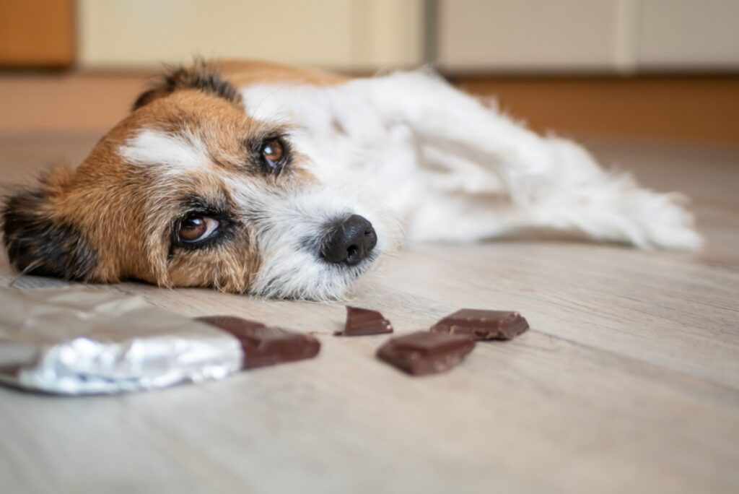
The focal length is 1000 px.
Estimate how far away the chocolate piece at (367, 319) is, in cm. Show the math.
Edges: (335, 334), (393, 330)
True span ≈ 2.1 cm
Span in the image = sqrt((393 - 335)^2 + (334 - 330)^2) = 58 px
Depth = focal length * true span / span in the image = 1000 * 2.1 / 58 = 36.2 cm
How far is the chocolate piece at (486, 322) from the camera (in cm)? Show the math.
Edges: (435, 323), (529, 328)
True span ≈ 3.4 cm
Span in the image = sqrt((529 - 435)^2 + (328 - 323)^2) = 94 px
Depth = focal length * true span / span in the image = 1000 * 3.4 / 94 = 36.2 cm
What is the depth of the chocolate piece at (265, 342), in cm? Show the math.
Edges: (195, 319), (321, 349)
True span ≈ 4.3 cm
Span in the image = sqrt((321 - 195)^2 + (349 - 319)^2) = 130 px
Depth = focal length * true span / span in the image = 1000 * 4.3 / 130 = 33.1 cm
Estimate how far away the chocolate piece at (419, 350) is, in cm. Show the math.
Edges: (376, 350), (472, 350)
True span ≈ 3.1 cm
Span in the image = 472 - 376 = 96 px
Depth = focal length * true span / span in the image = 1000 * 3.1 / 96 = 32.3 cm
